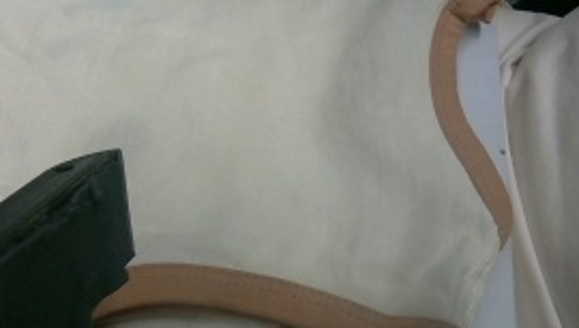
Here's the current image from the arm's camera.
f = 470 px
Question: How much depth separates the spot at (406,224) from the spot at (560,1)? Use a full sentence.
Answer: The depth of the spot at (560,1) exceeds that of the spot at (406,224) by 16.4 cm.

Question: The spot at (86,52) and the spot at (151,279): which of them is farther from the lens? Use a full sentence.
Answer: Checking the spot at (86,52) against the spot at (151,279), the farther from the camera turns out to be the spot at (86,52).

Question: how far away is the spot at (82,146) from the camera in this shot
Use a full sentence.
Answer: The depth of the spot at (82,146) is 16.3 cm.

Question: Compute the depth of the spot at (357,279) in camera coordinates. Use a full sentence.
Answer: The estimated depth of the spot at (357,279) from the camera is 14.5 cm.

